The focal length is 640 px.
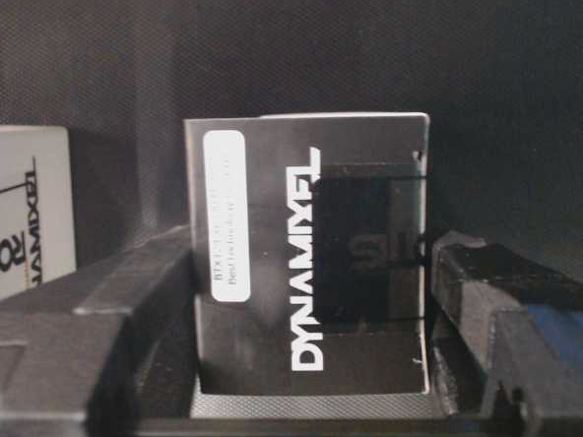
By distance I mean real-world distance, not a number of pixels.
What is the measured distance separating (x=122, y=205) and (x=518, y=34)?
12.0 centimetres

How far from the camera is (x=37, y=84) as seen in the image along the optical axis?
0.182 metres

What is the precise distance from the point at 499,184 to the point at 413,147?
0.182ft

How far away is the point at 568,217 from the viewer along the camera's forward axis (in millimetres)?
178

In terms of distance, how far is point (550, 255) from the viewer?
180 millimetres

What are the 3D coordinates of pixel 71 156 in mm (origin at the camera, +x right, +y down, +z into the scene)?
(-64, -18, 185)

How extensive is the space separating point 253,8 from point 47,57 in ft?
0.197

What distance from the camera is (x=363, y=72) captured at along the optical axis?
17.6 cm

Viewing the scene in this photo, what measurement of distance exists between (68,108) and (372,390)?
4.53 inches

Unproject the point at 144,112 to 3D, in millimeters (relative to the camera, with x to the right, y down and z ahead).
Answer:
(-42, -30, 182)

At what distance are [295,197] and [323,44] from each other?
0.060 metres

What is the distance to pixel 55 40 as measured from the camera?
0.181 metres

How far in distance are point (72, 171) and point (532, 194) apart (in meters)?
0.131

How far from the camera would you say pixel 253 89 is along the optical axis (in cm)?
17.9

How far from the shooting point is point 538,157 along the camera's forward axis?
0.578ft

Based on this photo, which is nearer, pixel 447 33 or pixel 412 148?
pixel 412 148

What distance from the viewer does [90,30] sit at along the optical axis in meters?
0.179

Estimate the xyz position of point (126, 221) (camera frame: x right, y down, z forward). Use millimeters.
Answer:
(-48, 1, 186)

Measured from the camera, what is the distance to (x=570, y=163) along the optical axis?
0.176m

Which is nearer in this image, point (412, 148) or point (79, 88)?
point (412, 148)
